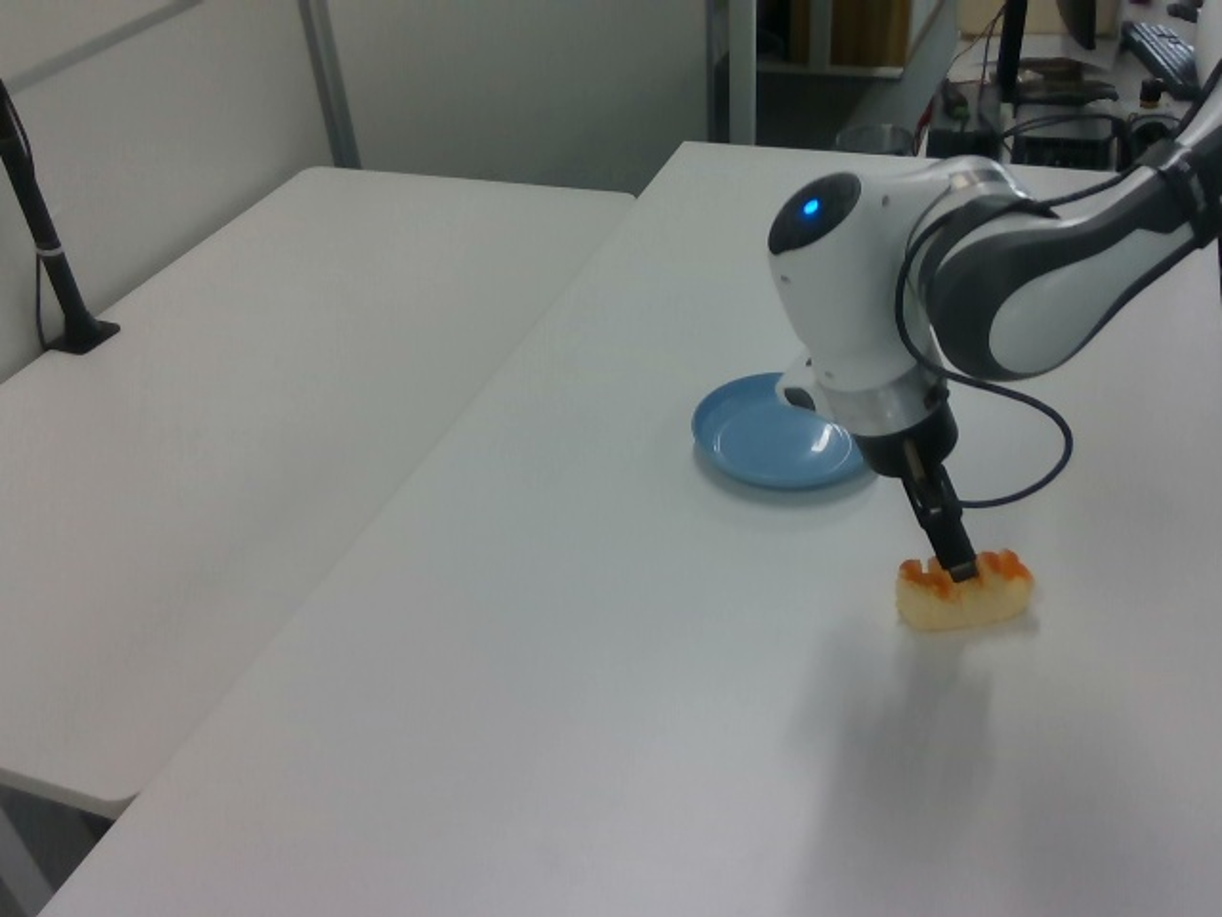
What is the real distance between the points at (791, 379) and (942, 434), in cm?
11.9
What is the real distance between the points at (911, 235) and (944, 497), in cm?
22.0
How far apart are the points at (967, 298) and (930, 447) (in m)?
0.188
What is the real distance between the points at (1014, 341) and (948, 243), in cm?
8.0
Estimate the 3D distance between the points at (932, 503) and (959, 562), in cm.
5.4
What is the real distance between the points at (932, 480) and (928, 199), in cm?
22.4
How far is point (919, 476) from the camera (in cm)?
87.9
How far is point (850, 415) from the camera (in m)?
0.846
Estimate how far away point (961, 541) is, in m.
0.878
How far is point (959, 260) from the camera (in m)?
0.714
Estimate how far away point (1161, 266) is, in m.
0.700
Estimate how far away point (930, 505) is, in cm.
87.5
